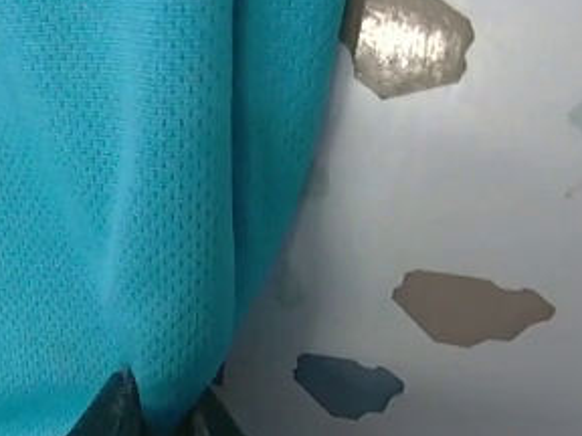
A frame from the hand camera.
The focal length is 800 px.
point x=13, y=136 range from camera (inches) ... 5.1
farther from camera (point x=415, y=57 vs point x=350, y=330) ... point x=350, y=330
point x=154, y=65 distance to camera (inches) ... 4.1
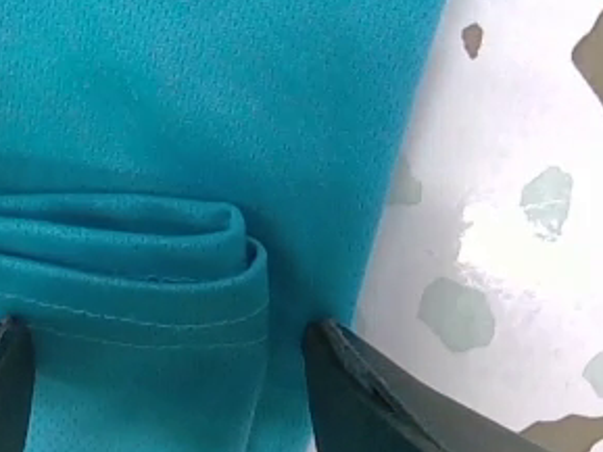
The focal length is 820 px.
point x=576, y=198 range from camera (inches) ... 5.6
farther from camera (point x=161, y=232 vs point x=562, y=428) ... point x=562, y=428
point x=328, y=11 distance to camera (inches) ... 5.0
